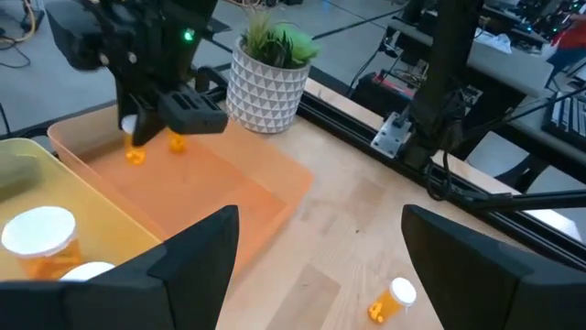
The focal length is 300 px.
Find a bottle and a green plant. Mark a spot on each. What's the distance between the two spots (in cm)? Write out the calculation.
Bottle: pixel (396, 299), depth ≈ 29.4 cm
Green plant: pixel (277, 45), depth ≈ 44.2 cm
Offset across the image ≈ 33.8 cm
Depth offset = 44.2 - 29.4 = 14.8 cm
Distance = √(offset across the image² + depth offset²) = √(33.8² + 14.8²) = 36.9 cm
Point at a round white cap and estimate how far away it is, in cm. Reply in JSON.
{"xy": [39, 232], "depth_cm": 23.1}
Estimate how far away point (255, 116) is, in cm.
50.3
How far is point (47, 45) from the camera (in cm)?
202.4
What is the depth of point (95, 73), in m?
1.948
